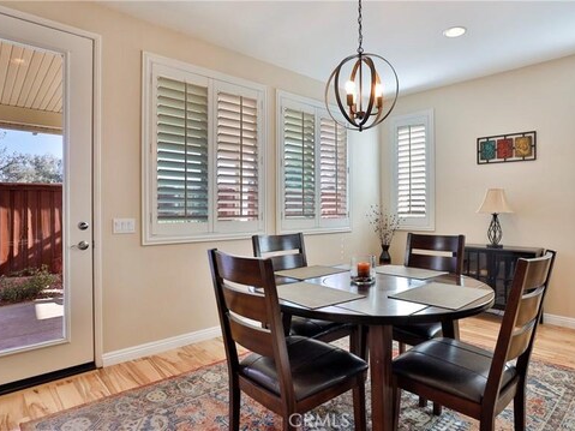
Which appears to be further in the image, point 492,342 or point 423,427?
point 492,342

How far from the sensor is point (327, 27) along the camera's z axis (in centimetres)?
303

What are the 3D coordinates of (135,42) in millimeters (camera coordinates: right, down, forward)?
(-1166, -1331, 2977)

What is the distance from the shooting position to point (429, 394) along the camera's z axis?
1.52 meters

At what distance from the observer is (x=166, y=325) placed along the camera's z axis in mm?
3183

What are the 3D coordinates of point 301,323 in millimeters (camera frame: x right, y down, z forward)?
(92, 658, 2290)

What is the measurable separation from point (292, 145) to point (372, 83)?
1.96 metres

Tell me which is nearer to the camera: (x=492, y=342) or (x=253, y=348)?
(x=253, y=348)

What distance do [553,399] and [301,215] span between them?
2.65 meters

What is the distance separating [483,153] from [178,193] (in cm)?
327

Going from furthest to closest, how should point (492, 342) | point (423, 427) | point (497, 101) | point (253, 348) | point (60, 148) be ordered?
point (497, 101)
point (492, 342)
point (60, 148)
point (423, 427)
point (253, 348)

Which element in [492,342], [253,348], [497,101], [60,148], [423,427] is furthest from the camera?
[497,101]

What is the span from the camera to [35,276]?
261 cm

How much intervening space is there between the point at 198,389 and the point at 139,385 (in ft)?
1.33

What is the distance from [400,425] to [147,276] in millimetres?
2138

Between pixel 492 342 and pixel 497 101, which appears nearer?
pixel 492 342

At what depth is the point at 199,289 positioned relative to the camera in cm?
339

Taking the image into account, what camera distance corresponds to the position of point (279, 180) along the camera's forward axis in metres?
3.85

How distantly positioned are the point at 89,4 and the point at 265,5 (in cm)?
125

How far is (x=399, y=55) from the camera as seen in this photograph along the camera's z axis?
140 inches

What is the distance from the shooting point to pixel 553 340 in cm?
316

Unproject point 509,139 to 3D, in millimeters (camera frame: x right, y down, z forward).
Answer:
(2369, -805, 3864)

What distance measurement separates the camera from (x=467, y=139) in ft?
13.8
